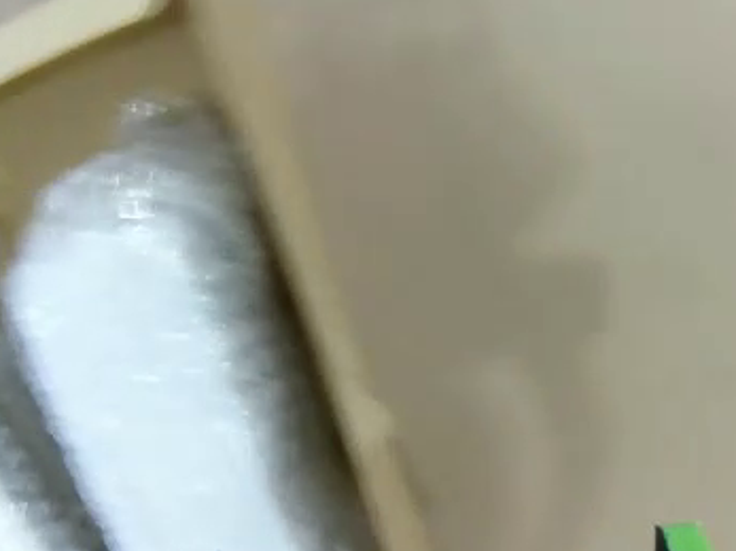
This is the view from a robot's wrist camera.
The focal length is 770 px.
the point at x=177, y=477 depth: 19.0 cm
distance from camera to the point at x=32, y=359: 18.7 cm
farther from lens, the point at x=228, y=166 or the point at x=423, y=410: the point at x=423, y=410
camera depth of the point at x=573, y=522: 27.9 cm
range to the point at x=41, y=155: 25.1 cm
